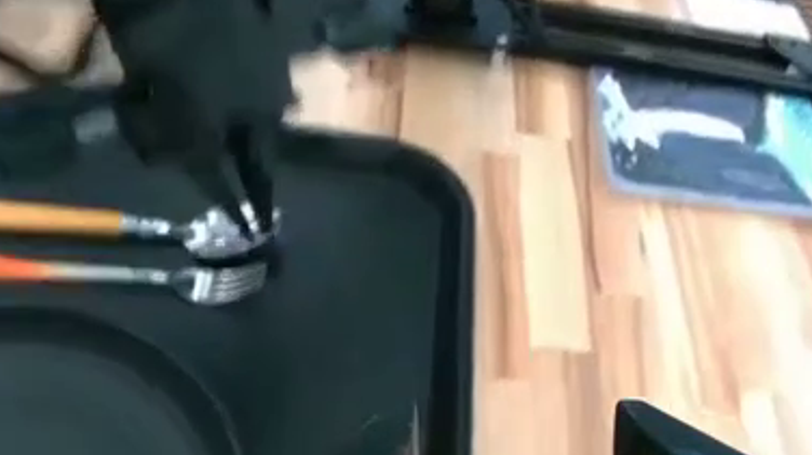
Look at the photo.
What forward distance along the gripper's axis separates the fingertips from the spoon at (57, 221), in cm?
approximately 31.9 centimeters
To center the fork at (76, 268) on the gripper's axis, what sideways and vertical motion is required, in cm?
23.8 centimeters to the left; 6.8 centimeters down
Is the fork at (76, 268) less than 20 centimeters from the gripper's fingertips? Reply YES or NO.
NO
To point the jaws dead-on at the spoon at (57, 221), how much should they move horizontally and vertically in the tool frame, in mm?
257 millimeters to the left; 45 millimeters down
